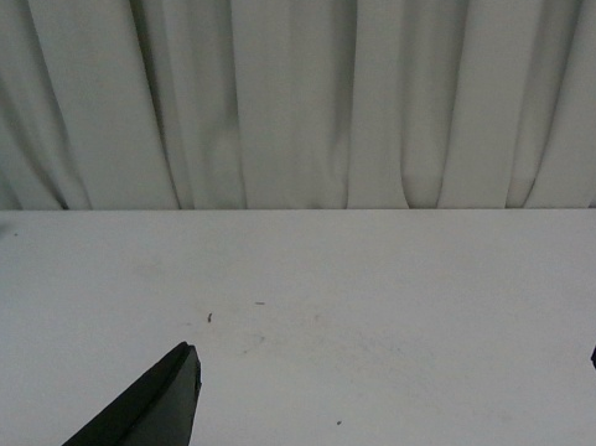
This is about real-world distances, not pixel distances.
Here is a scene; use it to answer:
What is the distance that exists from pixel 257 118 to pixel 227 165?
8.6 centimetres

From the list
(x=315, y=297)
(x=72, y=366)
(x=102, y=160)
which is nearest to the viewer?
(x=72, y=366)

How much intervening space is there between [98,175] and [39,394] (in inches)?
12.19

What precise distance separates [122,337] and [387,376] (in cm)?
26.1

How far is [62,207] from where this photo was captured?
0.725 metres

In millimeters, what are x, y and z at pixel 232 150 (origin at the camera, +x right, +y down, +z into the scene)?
(-83, -92, 641)

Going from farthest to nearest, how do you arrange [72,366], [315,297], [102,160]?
[102,160] > [315,297] > [72,366]

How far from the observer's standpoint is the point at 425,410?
397 millimetres

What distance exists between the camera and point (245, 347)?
0.474 meters

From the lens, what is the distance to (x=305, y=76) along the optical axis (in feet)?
1.880

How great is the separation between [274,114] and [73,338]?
1.067 feet

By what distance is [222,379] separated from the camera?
1.445 feet

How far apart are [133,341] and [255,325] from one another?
11.9 centimetres

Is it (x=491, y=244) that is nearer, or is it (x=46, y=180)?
(x=491, y=244)

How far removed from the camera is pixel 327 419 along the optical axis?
39.6 centimetres

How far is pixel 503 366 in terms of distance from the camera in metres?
0.435

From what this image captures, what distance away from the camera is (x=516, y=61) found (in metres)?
0.541

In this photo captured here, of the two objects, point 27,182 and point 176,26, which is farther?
point 27,182

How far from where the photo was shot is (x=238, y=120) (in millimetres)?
611

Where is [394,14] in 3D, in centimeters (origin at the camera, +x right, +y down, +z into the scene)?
(10.3, -22.2, 52.2)

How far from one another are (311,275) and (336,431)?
21.3 centimetres

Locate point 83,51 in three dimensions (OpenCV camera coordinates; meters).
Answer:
(-0.237, -0.191, 0.570)

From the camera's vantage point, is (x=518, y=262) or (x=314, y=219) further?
(x=314, y=219)
